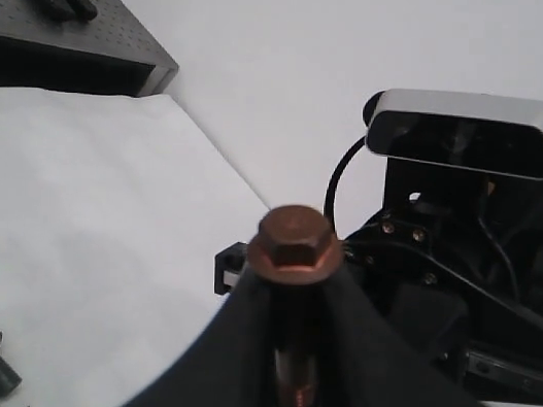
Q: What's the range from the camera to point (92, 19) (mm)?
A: around 818 mm
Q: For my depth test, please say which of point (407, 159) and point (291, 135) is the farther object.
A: point (291, 135)
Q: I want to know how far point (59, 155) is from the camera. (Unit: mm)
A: around 635 mm
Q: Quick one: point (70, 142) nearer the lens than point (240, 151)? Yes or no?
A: yes
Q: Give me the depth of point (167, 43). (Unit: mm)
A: around 966 mm
